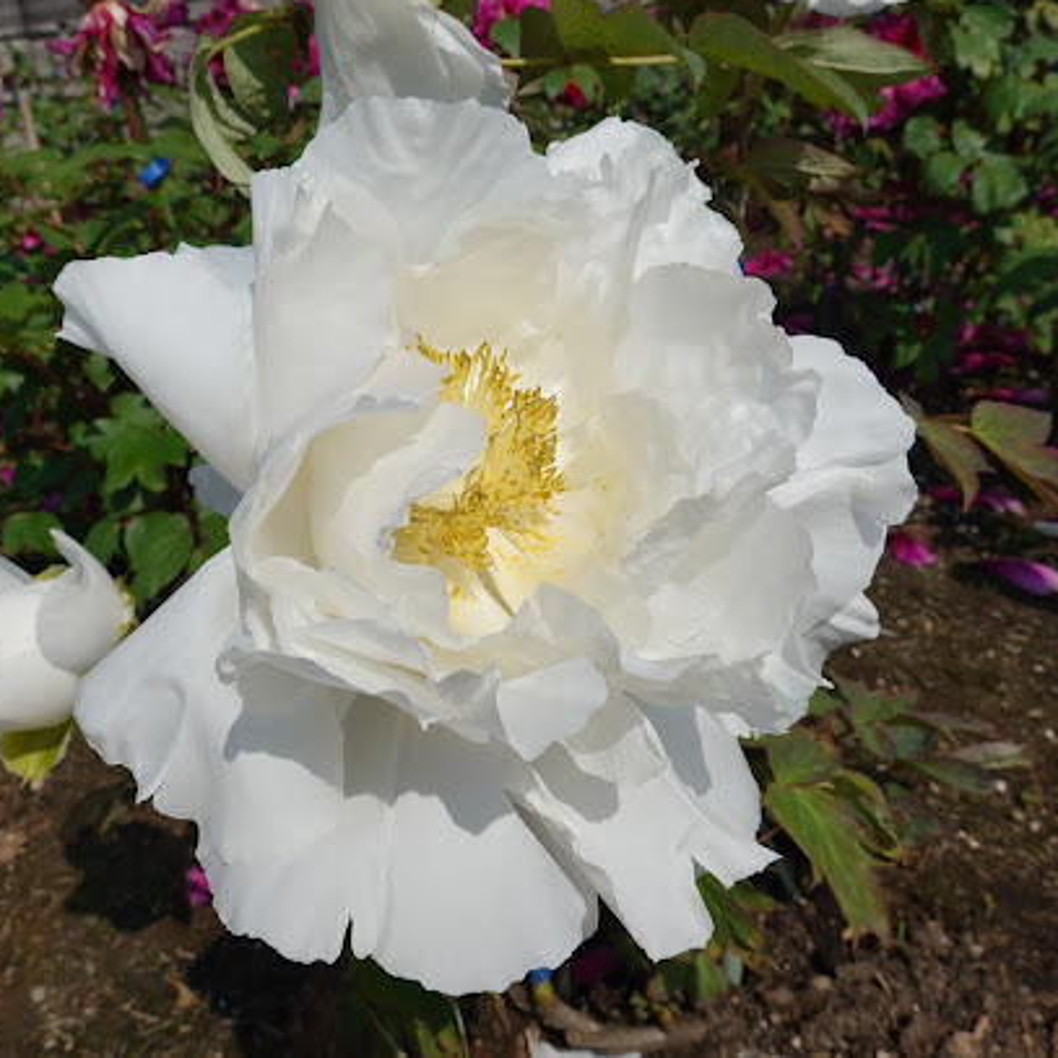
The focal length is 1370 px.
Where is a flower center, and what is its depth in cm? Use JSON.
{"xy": [495, 479], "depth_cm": 33.7}
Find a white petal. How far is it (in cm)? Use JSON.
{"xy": [417, 866], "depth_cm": 29.7}
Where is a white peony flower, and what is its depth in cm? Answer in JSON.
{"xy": [14, 643], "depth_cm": 36.0}
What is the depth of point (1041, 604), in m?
0.996
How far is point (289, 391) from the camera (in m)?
0.292
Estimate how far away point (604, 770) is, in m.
0.298
